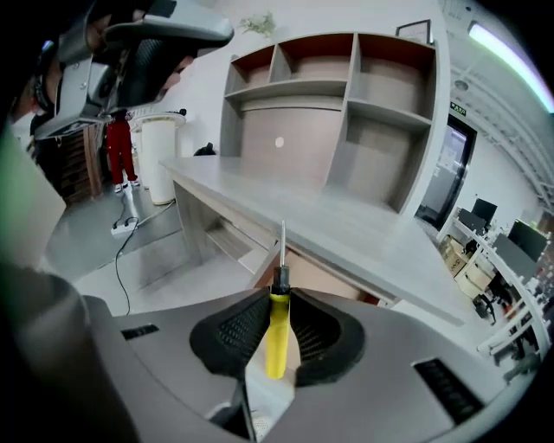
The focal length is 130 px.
Give me the range from the camera to point (177, 142).
Answer: 1263 mm
Is the camera closer to point (370, 182) than to point (204, 134)? Write 1 for yes and 0 for no.
Answer: 1
how far between point (370, 182) and point (204, 134)
Answer: 1282 mm
